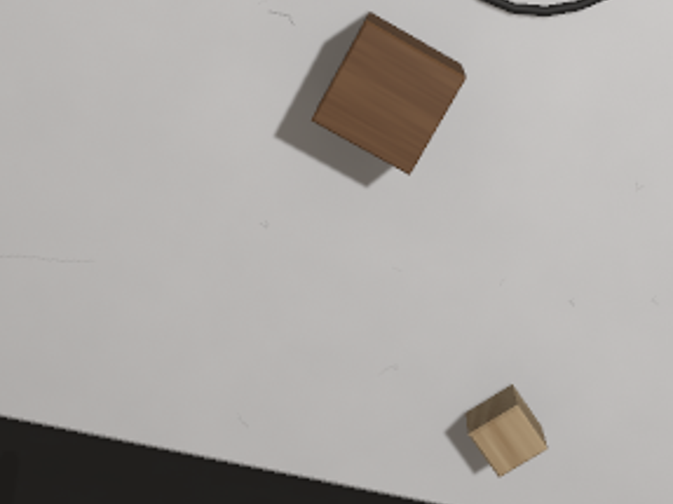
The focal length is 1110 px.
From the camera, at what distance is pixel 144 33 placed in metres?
0.39

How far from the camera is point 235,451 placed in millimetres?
433

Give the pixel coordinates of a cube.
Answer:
[390, 94]

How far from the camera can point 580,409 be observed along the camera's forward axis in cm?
41.9

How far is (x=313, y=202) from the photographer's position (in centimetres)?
40.3

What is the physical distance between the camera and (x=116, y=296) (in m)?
0.42

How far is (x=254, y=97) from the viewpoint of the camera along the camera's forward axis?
0.39m
